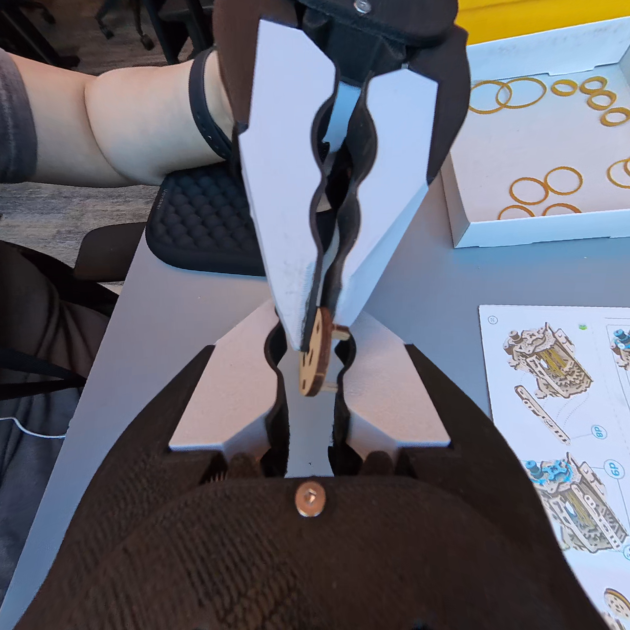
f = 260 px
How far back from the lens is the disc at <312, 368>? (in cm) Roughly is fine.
7 centimeters

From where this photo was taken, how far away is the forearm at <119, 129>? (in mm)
251 millimeters

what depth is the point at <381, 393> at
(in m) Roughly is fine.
0.08 meters

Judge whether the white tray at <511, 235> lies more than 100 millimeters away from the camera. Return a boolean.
True

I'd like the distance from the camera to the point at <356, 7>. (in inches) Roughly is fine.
3 inches

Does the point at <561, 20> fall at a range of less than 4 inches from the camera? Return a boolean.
False

